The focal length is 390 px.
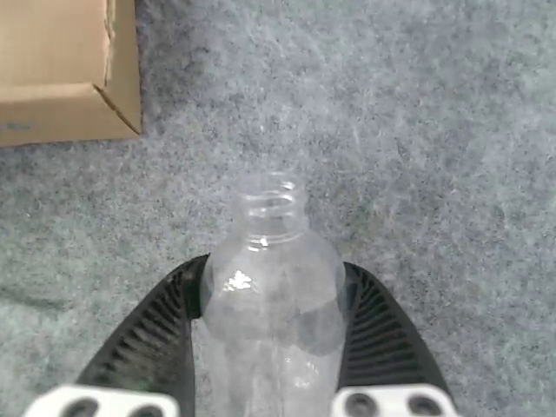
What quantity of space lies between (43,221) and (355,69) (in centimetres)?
16.8

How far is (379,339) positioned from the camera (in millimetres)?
96

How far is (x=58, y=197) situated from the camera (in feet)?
0.594

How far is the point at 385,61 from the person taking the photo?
0.207m

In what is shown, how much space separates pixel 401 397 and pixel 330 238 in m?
0.120

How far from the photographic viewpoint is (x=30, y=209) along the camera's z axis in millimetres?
179

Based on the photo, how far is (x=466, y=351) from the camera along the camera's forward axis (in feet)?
0.634

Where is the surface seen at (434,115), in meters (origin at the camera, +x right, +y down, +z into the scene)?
(0.078, -0.049, 0.206)

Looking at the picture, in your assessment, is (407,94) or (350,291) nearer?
(350,291)

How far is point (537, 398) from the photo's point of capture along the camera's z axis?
0.638ft

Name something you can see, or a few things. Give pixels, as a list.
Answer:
- clear bottle (271, 300)

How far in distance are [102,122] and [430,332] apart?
176 millimetres

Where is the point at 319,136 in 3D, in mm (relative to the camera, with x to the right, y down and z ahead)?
(17, -37, 198)

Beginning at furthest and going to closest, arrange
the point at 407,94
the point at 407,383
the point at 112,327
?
the point at 407,94 > the point at 112,327 > the point at 407,383

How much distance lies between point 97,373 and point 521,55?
24.6 centimetres

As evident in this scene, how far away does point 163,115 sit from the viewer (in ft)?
0.625

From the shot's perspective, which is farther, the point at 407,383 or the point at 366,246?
the point at 366,246

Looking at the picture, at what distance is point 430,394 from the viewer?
0.249 feet
